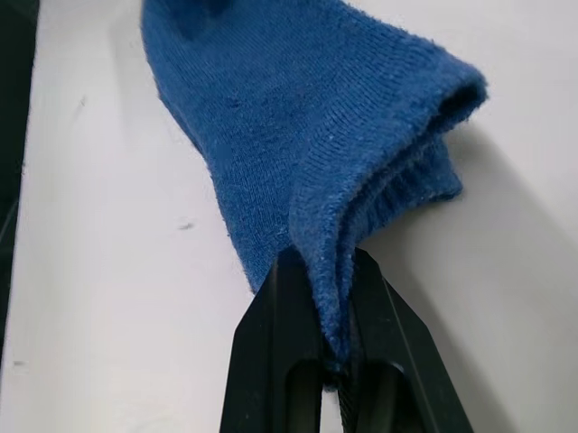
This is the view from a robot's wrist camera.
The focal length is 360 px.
Question: Figure out the depth difference between pixel (25, 149) and the closer pixel (265, 43)
In cm, please.
Answer: How much farther pixel (25, 149) is than pixel (265, 43) from the camera: 6.7 cm.

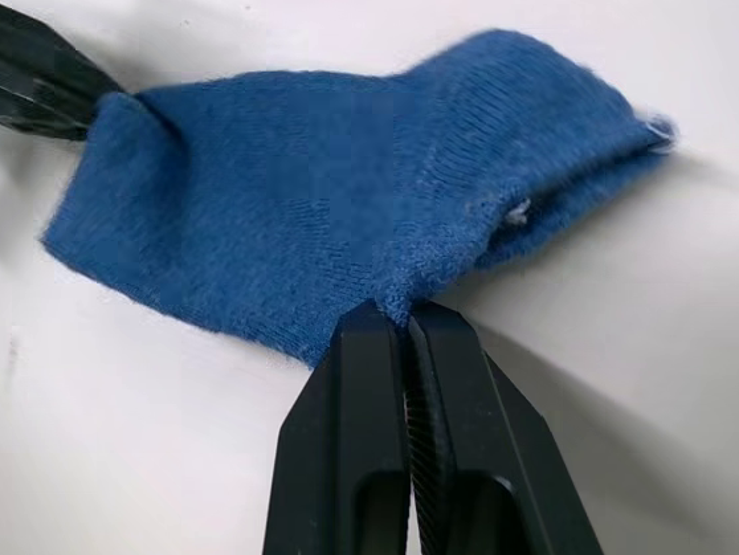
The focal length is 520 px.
Question: Figure out the depth difference between pixel (130, 31) and the closer pixel (205, 506)
In cm, please.
Answer: How much farther pixel (130, 31) is than pixel (205, 506) from the camera: 8.0 cm.

